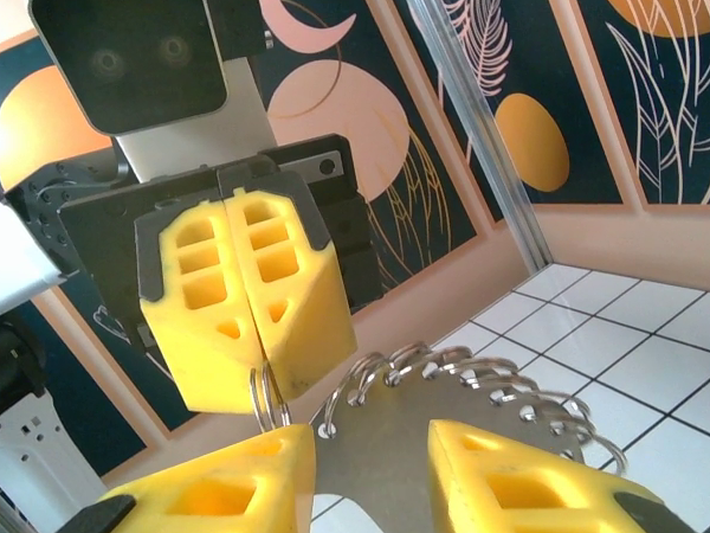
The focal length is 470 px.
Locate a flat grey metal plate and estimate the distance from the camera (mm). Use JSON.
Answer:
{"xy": [397, 458], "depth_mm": 107}

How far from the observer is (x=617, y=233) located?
28.40 inches

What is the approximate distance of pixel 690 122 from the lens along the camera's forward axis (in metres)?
0.525

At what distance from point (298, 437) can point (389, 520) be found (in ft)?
0.136

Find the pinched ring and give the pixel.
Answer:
(262, 392)

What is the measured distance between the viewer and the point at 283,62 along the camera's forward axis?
0.767 m

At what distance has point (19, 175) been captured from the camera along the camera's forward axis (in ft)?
2.234

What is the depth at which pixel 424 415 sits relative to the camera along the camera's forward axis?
11.0 centimetres

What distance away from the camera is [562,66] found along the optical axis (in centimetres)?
64.2

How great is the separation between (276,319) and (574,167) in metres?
0.734

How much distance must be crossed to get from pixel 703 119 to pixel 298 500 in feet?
2.035

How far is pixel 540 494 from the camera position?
7.0cm

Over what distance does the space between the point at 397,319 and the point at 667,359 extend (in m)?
0.446

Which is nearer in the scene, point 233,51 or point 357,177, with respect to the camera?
point 233,51

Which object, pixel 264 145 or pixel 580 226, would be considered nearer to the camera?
pixel 264 145

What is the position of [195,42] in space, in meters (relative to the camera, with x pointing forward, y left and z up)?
(0.134, 0.045, 0.064)

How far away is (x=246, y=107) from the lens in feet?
0.534

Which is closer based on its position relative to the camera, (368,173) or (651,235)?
(651,235)

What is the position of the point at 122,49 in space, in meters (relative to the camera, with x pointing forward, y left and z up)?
(0.127, 0.063, 0.059)
